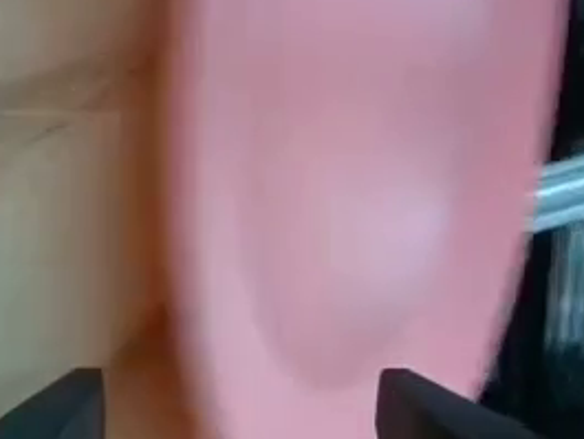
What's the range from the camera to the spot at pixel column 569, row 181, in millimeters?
approximately 333 millimeters

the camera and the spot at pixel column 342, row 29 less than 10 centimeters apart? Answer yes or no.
no

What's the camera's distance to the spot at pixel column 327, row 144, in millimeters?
approximately 186 millimeters

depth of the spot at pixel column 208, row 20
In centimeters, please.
approximately 13.0 centimeters

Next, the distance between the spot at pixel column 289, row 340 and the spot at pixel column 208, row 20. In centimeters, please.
approximately 8.6 centimeters

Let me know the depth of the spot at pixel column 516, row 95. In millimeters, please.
approximately 295 millimeters

